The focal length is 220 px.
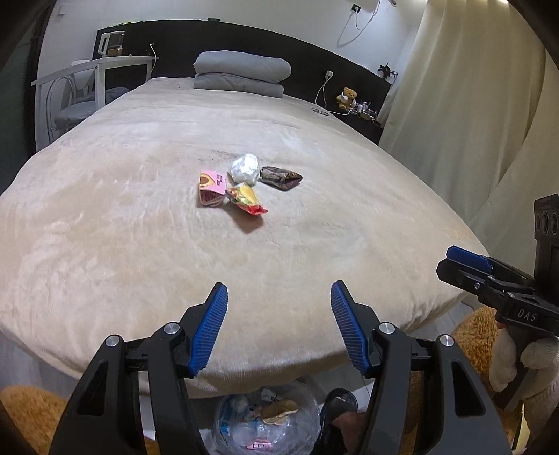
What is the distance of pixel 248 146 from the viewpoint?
0.433 m

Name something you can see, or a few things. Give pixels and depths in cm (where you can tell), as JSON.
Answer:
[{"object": "red-and-yellow wrapper", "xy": [246, 199], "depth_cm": 27.7}, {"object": "cream bed", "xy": [140, 245], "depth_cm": 21.1}, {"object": "pink wrapper", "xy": [211, 189], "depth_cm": 27.9}, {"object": "dark brown wrapper", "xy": [281, 178], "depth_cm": 34.7}, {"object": "crumpled white wad", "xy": [246, 168], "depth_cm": 33.1}, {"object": "clear trash bag", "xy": [267, 422]}]

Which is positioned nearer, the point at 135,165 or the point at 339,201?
the point at 135,165

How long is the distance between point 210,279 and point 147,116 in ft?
1.922

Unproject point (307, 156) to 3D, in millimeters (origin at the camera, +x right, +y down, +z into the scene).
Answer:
(65, -186, 498)

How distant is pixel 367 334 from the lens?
0.239ft

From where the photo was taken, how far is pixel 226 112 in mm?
625

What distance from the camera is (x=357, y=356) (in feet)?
0.229

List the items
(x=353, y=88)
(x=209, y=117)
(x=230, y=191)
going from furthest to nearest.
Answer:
(x=353, y=88) > (x=209, y=117) > (x=230, y=191)

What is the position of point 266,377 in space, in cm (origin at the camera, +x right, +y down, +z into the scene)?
(-1.6, 16.0, 20.3)

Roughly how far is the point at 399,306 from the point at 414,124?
1.884m

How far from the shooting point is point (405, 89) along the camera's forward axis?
1.474 m

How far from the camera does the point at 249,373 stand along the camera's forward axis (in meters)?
0.185

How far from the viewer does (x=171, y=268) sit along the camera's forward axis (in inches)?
8.22

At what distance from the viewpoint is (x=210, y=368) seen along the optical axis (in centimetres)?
16.6

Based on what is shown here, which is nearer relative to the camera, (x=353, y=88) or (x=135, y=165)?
(x=135, y=165)

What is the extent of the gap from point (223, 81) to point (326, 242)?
54.38 inches

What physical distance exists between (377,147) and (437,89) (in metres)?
1.010
